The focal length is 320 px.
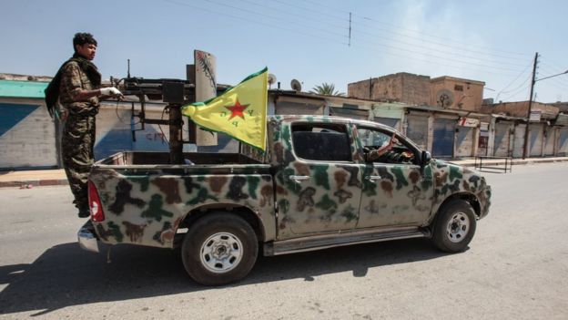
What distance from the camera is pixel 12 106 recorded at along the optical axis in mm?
12148

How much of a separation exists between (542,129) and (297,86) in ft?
93.8

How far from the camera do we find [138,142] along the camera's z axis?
14.1 m

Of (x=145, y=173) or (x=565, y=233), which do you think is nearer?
(x=145, y=173)

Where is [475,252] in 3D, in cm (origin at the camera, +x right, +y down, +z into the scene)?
(270, 130, 455)

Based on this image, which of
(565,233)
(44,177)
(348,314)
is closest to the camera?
(348,314)

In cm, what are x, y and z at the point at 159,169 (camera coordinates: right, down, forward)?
(-124, 9, 322)

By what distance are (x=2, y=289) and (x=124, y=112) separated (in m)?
11.8

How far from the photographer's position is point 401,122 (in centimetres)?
2147

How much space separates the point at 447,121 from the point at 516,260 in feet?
72.2

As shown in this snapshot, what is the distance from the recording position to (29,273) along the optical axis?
365 cm

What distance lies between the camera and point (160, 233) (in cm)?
327

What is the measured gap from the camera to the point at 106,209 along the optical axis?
314cm

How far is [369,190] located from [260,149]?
1460 mm

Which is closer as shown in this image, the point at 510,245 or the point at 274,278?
the point at 274,278

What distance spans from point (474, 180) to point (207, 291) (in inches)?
152

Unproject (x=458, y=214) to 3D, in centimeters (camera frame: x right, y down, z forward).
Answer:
(244, 76, 453)

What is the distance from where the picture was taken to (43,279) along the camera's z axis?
351cm

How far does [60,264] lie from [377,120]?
1891 centimetres

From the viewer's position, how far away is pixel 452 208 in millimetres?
4441

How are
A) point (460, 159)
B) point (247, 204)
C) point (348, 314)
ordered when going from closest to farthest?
point (348, 314)
point (247, 204)
point (460, 159)

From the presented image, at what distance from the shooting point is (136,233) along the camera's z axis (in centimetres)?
323

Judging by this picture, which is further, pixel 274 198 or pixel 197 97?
pixel 197 97
